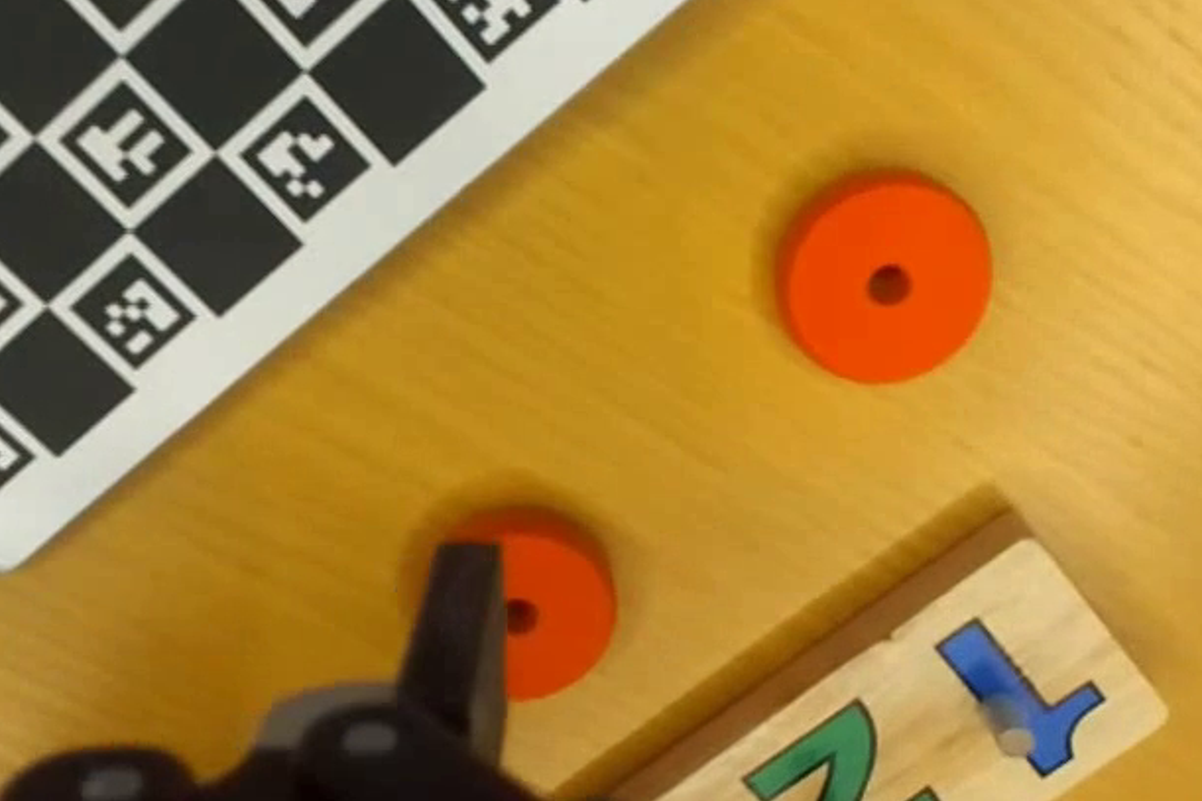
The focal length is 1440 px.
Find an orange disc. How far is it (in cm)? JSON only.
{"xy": [884, 272], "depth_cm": 25.2}
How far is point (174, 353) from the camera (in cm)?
24.4
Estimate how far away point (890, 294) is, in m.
0.251
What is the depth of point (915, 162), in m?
0.251
